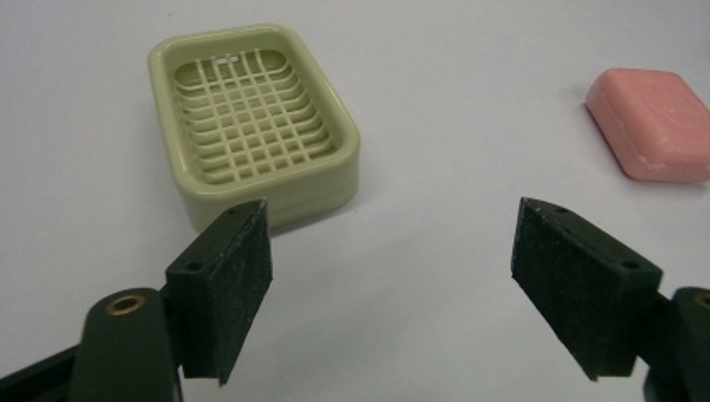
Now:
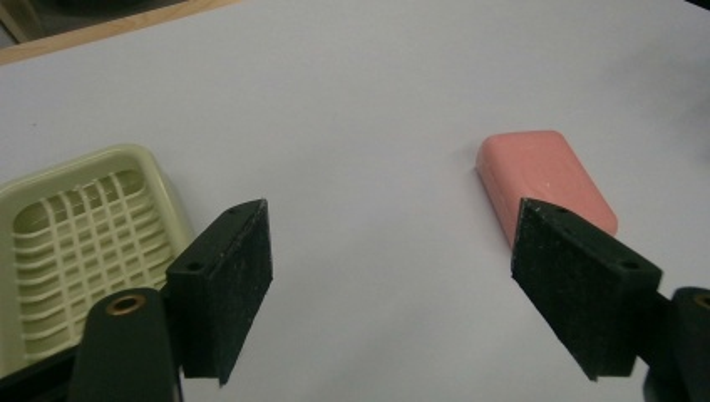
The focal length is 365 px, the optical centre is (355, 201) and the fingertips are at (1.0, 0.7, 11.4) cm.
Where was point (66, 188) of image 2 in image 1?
[218, 54]
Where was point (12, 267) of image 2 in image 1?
[179, 107]
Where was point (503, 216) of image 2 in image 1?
[620, 144]
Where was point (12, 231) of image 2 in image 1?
[174, 80]
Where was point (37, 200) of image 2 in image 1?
[193, 60]
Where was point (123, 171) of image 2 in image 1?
[267, 51]
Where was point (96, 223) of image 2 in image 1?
[244, 89]
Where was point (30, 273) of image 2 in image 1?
[192, 117]
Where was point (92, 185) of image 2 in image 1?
[239, 57]
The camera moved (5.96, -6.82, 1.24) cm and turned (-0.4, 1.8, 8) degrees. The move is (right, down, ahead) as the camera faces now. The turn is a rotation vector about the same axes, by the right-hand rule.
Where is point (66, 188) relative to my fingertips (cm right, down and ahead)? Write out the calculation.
Match in image 1: (218, 54)
Lens distortion: small
Corrected for the turn = (218, 54) rotated by (0.4, -1.8, -8) degrees = (185, 71)
Shift in x = 185 - 66 = 119 px
Pixels from centre = 185 - 355 = -170 px
Depth = (focal length * move right - pixels from centre * move ahead) / shift = (365 * 5.96 - (-170) * 1.24) / 119 = (2175.4 - (-210.8)) / 119 = 2386.2 / 119 = 20.1 cm
Right of the camera: about -16.1 cm
Down from the camera: about -0.7 cm
Offset = (right, down, depth) - fingertips = (-16.1, -0.7, 20.1) - (1.0, 0.7, 11.4) = (-17.1, -1.4, 8.7) cm
Would the fingertips close on that exact spot? no
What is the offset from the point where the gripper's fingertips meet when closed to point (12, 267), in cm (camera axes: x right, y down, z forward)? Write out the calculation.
Match in image 1: (179, 107)
Lens distortion: small
Corrected for the turn = (179, 107) rotated by (0.4, -1.8, -8) degrees = (153, 129)
Shift in x = 153 - 12 = 141 px
Pixels from centre = 153 - 355 = -202 px
Depth = (focal length * move right - pixels from centre * move ahead) / shift = (365 * 5.96 - (-202) * 1.24) / 141 = (2175.4 - (-250.48)) / 141 = 2425.88 / 141 = 17.2 cm
Right of the camera = (x - centre x) * depth / focal length = (12 - 355) * 17.2 / 365 = -16.2 cm
Down from the camera = (y - centre y) * depth / focal length = (267 - 201) * 17.2 / 365 = 3.1 cm
Offset = (right, down, depth) - fingertips = (-16.2, 3.1, 17.2) - (1.0, 0.7, 11.4) = (-17.2, 2.4, 5.8) cm
Would the fingertips close on that exact spot? no
